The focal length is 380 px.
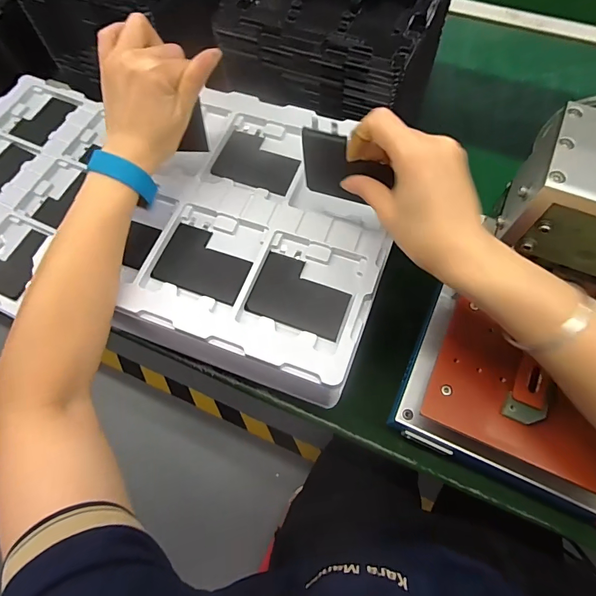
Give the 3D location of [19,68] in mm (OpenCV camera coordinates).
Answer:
(-442, -365, 608)

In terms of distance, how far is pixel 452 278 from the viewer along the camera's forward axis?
25.5cm

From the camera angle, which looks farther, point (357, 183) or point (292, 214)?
point (292, 214)

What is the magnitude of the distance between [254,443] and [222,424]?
4.31 inches

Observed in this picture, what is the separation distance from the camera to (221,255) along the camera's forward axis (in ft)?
1.225

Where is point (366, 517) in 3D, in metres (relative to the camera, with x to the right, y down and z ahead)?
(0.103, 0.332, 0.578)

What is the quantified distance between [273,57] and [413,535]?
66.1 cm

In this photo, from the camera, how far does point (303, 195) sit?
1.265 feet

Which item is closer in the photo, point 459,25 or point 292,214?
point 292,214

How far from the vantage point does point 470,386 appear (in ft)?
1.096

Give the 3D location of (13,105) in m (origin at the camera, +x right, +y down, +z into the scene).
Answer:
(-0.422, -0.285, 0.568)

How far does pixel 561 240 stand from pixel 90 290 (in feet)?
1.208

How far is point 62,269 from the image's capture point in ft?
0.987

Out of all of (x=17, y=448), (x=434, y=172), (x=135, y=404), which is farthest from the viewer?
(x=135, y=404)

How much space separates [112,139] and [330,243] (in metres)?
0.208

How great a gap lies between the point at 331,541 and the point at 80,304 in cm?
48.9

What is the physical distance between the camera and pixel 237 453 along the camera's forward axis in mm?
1074

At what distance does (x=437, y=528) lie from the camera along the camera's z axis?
561 mm

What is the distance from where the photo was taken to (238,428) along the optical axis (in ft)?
3.735

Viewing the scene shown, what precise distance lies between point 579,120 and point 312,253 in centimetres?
22.3

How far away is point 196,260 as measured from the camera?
0.374m

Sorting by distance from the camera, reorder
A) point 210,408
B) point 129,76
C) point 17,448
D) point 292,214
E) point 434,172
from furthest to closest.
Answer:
1. point 210,408
2. point 292,214
3. point 129,76
4. point 17,448
5. point 434,172

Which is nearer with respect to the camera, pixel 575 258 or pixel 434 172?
pixel 434 172
